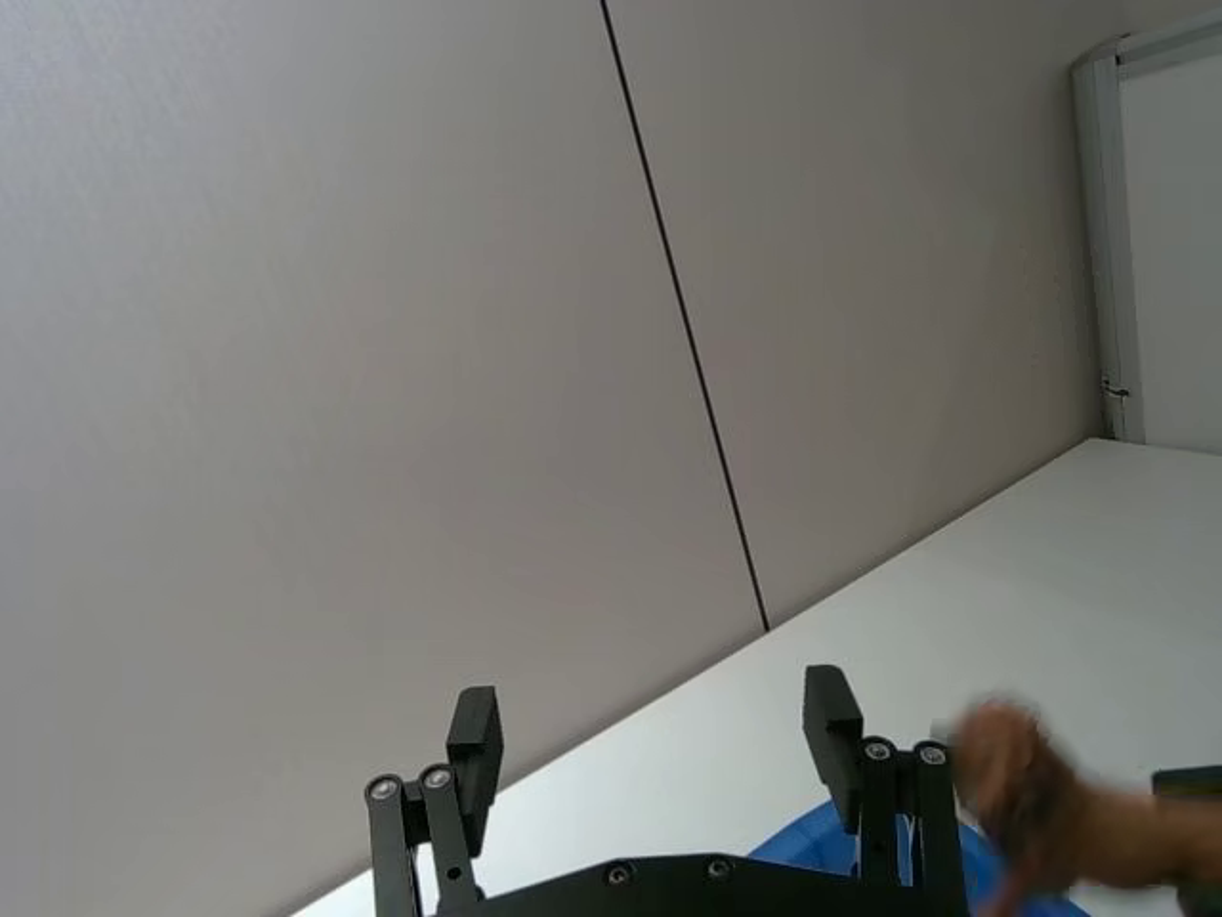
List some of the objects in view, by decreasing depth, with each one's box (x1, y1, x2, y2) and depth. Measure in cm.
- whiteboard: [1119, 55, 1222, 453], 58.5 cm
- blue plastic bowl: [750, 802, 1086, 917], 32.6 cm

